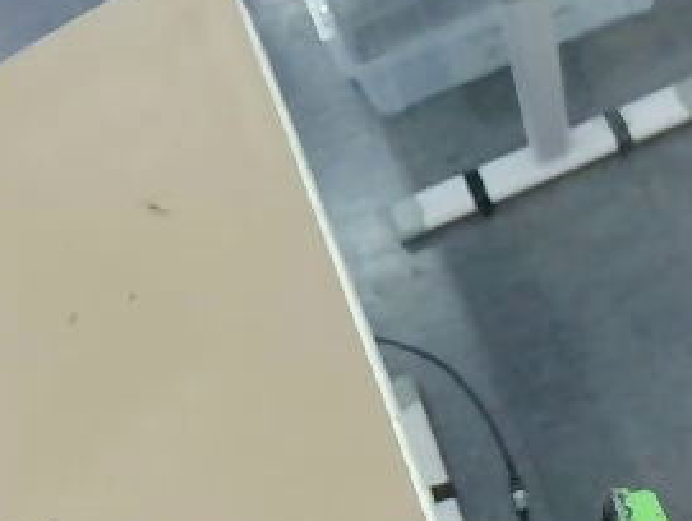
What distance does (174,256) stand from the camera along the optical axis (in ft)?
1.412

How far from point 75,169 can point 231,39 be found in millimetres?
107

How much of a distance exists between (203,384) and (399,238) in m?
0.966

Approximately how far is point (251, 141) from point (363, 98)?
1044mm

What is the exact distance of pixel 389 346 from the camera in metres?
1.293

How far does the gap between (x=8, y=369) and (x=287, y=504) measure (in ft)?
0.522

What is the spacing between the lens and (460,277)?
1307mm

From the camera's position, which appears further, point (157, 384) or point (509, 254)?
point (509, 254)

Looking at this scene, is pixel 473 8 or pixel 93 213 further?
pixel 473 8

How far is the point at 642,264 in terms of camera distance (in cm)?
125.0

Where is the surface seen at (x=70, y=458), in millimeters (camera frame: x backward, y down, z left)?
(-401, 90, 127)

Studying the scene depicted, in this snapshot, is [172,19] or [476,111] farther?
[476,111]

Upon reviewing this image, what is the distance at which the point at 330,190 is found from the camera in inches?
55.75

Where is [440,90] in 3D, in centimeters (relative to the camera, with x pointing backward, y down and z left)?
(-143.4, -27.0, -15.1)

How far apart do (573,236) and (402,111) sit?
34.5 cm

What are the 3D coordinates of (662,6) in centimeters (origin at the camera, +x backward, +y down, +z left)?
(-140.9, -42.0, -52.1)

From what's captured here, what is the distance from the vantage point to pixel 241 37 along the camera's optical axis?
475 mm

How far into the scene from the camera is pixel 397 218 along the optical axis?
136.8cm

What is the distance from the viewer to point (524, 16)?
37.70 inches

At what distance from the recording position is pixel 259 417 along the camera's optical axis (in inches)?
15.32

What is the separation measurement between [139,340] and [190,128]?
0.114 m
